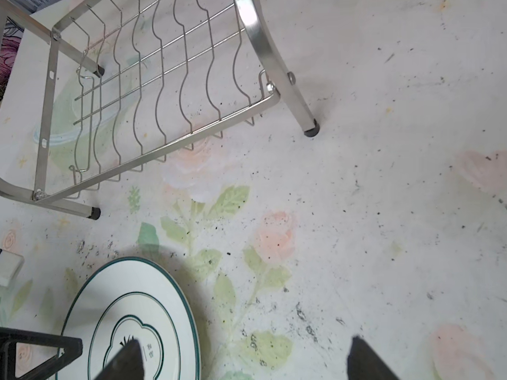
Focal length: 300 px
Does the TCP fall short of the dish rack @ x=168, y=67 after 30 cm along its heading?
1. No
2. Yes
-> 2
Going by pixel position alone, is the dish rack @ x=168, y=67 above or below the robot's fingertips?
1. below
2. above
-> 2
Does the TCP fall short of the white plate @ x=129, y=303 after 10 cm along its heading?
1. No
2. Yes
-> 2
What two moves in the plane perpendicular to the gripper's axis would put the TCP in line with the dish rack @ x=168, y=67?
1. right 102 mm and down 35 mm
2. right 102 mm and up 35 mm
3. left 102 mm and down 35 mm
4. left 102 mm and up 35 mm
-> 4
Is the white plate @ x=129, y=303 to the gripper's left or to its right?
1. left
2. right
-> 1
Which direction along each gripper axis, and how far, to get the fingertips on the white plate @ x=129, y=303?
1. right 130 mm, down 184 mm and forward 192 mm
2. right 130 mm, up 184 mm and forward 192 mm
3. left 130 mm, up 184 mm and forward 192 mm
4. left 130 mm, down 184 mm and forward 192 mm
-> 4
